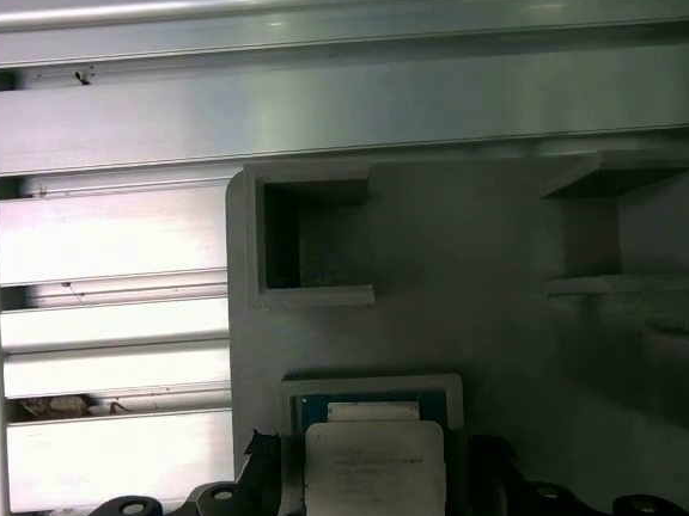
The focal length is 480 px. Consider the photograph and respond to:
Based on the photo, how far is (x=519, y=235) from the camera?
0.161m

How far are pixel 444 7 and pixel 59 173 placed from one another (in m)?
0.153

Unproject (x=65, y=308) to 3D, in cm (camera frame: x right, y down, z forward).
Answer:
(-10.0, 1.8, 16.8)

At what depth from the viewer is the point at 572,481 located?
15.8 centimetres

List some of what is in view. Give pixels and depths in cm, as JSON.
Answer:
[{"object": "cpu", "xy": [376, 478], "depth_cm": 14.3}, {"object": "grey holder block", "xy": [492, 335], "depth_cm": 16.0}]

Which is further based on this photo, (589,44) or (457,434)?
(589,44)

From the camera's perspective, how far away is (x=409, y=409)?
14.7 cm

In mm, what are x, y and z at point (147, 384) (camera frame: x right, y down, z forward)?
(-70, 45, 167)

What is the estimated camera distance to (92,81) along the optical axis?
17.5 cm

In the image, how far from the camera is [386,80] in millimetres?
172

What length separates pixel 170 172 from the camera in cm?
17.1

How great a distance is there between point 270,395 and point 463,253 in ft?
0.265

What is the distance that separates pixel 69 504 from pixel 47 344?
57mm

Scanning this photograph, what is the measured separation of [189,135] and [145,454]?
0.115 m

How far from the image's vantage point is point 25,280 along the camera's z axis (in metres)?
0.169

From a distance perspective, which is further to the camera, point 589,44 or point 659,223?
point 589,44

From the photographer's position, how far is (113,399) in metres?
0.167
